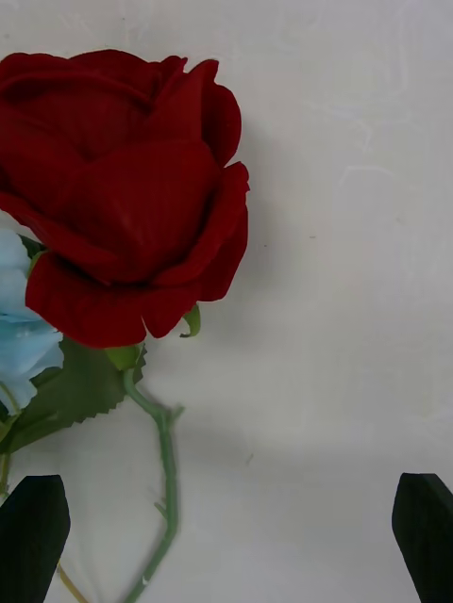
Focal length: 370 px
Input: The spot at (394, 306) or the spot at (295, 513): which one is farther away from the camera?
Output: I think the spot at (295, 513).
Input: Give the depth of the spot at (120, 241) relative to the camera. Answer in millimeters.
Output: The depth is 92mm.
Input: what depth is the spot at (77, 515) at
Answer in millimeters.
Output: Its depth is about 204mm.
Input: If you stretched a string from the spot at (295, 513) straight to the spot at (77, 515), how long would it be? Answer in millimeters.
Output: About 119mm, straight-line.
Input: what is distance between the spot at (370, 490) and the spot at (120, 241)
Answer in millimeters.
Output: About 176mm, straight-line.
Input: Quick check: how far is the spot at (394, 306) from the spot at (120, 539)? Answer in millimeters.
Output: Just about 192mm.
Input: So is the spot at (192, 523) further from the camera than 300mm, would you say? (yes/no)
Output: no
